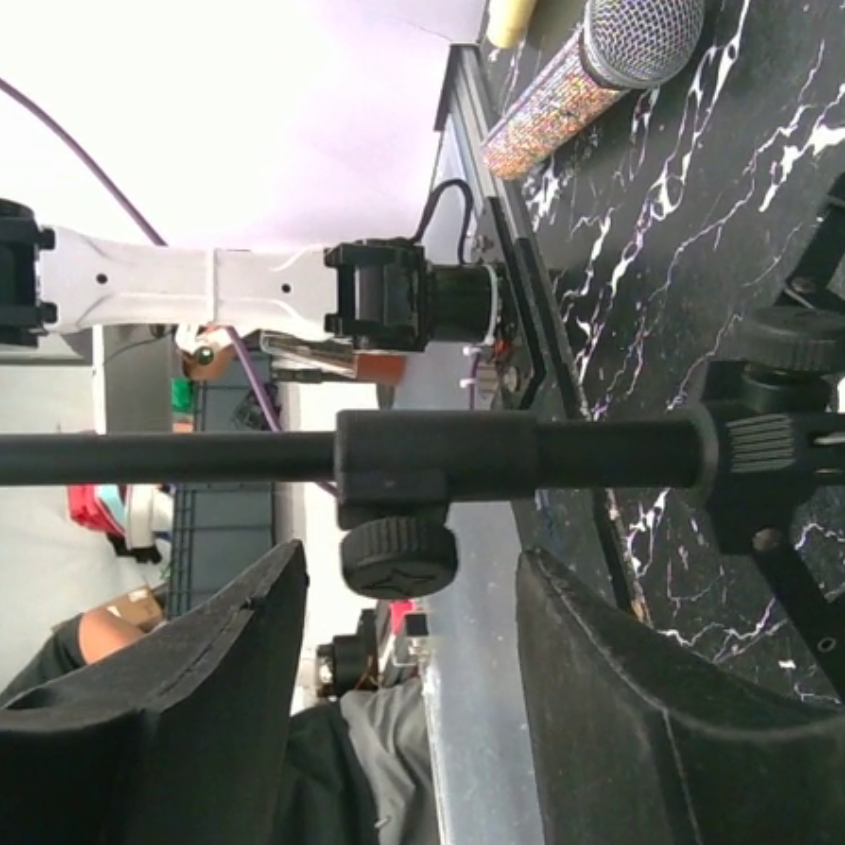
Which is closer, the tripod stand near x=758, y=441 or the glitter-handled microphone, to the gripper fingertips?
The closer one is the tripod stand.
